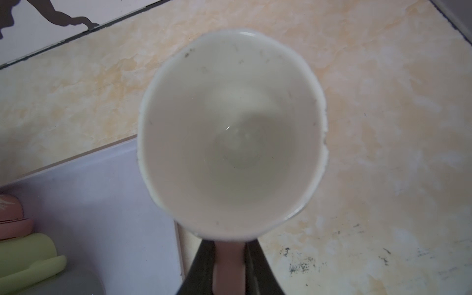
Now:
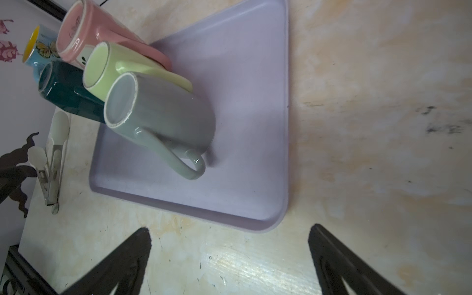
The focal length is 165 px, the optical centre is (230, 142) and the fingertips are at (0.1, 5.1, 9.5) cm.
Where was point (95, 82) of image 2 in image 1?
out of view
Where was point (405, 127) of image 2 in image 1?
[277, 270]
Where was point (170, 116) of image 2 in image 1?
out of view
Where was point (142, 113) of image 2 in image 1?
out of view
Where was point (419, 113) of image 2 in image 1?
[282, 255]
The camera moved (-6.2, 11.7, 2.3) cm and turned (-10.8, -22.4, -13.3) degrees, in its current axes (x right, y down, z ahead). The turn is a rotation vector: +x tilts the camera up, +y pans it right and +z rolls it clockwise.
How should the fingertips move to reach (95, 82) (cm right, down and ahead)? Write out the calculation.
In image 1: out of view, so can't triangulate
Estimated depth ≈ 18.9 cm
Right of the camera ≈ -15.5 cm
Down from the camera ≈ -6.3 cm
From the fingertips = (right, down, depth) - fingertips = (-15.5, -6.3, 18.9) - (0.1, 5.1, 9.5) = (-15.6, -11.4, 9.4) cm
Would closing now pinch that exact spot? no
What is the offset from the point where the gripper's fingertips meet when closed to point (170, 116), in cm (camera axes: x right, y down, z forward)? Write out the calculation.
In image 1: out of view, so can't triangulate
Estimated depth ≈ 16.5 cm
Right of the camera ≈ -6.0 cm
Down from the camera ≈ -2.4 cm
From the fingertips = (right, down, depth) - fingertips = (-6.0, -2.4, 16.5) - (0.1, 5.1, 9.5) = (-6.1, -7.5, 7.0) cm
Would closing now pinch that exact spot? no
